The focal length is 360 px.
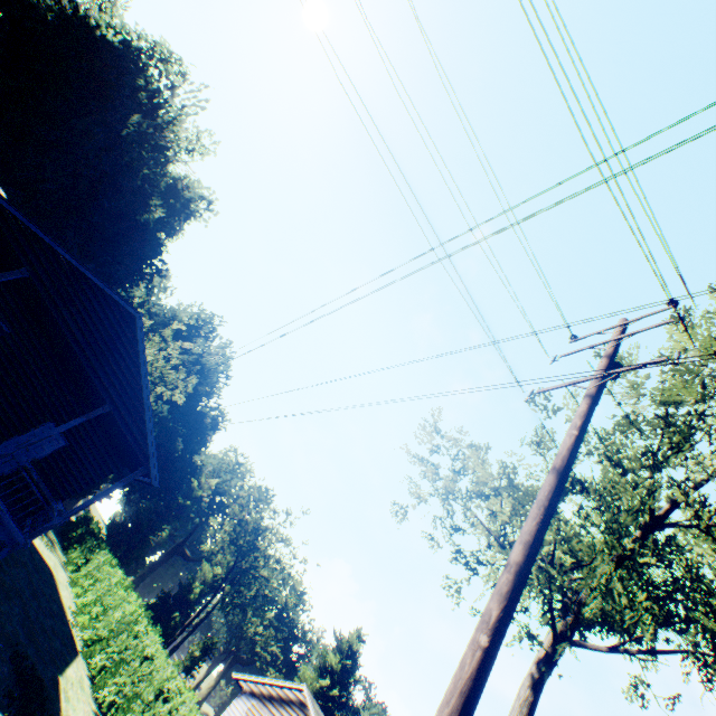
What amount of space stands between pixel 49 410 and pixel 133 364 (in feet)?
18.3

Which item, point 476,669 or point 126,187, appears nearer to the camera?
point 476,669

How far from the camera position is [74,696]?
35.9 feet

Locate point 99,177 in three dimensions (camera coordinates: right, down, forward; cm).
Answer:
(-2573, -1795, 3556)

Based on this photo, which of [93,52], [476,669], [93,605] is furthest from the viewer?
[93,52]

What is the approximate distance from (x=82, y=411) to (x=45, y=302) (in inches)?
236

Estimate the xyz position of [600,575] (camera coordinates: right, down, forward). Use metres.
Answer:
(7.58, 6.81, 11.21)

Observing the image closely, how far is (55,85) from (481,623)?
179ft

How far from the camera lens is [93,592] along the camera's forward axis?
2003 centimetres

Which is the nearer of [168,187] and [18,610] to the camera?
[18,610]

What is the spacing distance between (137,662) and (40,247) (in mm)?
15136

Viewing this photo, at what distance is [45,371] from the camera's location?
1515 cm

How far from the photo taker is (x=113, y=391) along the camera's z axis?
12.4 m

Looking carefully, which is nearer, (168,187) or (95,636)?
(95,636)

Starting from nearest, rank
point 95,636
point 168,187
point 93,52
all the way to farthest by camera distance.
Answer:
point 95,636
point 93,52
point 168,187

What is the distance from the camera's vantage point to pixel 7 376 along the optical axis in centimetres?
1438

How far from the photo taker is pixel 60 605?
1670 cm

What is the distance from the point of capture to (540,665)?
1024cm

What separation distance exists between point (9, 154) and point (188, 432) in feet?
138

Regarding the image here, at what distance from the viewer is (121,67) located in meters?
40.2

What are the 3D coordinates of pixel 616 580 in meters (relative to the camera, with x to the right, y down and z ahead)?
(7.19, 6.17, 9.95)

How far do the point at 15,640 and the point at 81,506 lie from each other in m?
3.33

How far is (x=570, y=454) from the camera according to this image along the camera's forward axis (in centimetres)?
464
